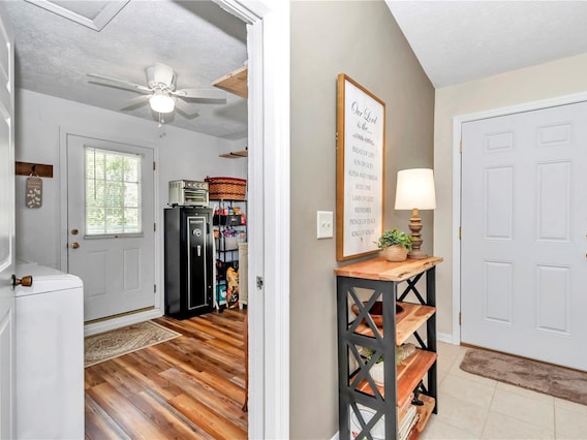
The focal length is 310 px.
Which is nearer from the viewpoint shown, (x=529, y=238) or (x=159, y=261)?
(x=529, y=238)

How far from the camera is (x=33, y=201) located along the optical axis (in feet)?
9.64

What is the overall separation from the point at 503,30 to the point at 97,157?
3.89 meters

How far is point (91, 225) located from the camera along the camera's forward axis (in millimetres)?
3396

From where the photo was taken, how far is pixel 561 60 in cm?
249

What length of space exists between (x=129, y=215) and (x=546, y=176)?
417 centimetres

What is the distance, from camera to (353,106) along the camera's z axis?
1.63 m

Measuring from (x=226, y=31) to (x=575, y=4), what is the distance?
2191mm

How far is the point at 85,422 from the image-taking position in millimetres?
1875

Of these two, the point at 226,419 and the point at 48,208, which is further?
the point at 48,208

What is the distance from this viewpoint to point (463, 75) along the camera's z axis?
111 inches

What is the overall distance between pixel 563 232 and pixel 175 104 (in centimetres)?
341

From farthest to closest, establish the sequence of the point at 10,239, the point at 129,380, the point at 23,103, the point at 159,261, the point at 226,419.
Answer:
1. the point at 159,261
2. the point at 23,103
3. the point at 129,380
4. the point at 226,419
5. the point at 10,239

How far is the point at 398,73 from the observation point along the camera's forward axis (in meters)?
2.23

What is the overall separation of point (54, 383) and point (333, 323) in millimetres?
1362

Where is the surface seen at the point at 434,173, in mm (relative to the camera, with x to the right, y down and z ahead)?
(1394, -465, 3088)

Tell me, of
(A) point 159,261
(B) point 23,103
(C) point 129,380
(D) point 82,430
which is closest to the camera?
(D) point 82,430

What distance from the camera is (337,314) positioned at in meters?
1.54

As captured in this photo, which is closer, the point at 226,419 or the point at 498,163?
the point at 226,419

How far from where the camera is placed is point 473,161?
2.86m

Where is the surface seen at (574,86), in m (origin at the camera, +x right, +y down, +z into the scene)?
(2.20, -1.05, 2.46)

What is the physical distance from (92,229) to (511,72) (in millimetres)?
4352

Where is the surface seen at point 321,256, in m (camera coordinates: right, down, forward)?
(0.13, 0.17, 1.45)
